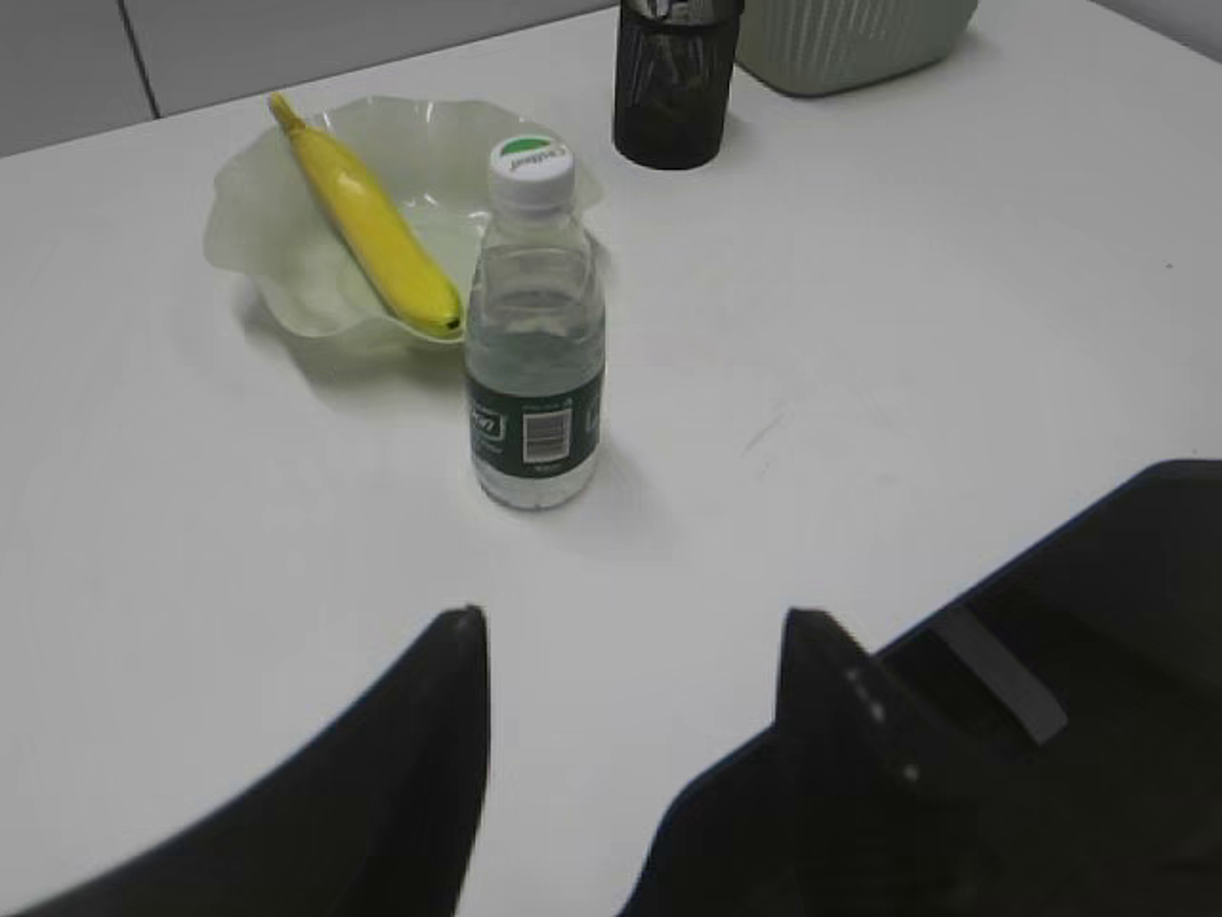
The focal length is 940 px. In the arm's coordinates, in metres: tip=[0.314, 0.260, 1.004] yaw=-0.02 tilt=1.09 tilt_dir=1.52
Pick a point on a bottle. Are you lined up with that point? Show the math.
Bottle: at (537, 319)
Spot straight below the gripper: below the picture
Gap right in the picture ~ -0.024 m
Gap up in the picture ~ 0.217 m
Picture right, in the arm's axes = (cos(yaw), sin(yaw)) = (cos(-0.02), sin(-0.02)) = (1.000, -0.020)
Picture up, in the arm's axes = (-sin(yaw), cos(yaw)) = (0.020, 1.000)
Move = gap right * picture right + gap up * picture up = -0.024 * (1.000, -0.020) + 0.217 * (0.020, 1.000) = (-0.020, 0.217) m
Target = tip + move = (0.314, 0.260) + (-0.020, 0.217) = (0.294, 0.477) m
Distance to move = sqrt((-0.020)**2 + 0.217**2) = 0.218 m
Lined up (within 0.02 m)? 0.218 >= 0.02, so no
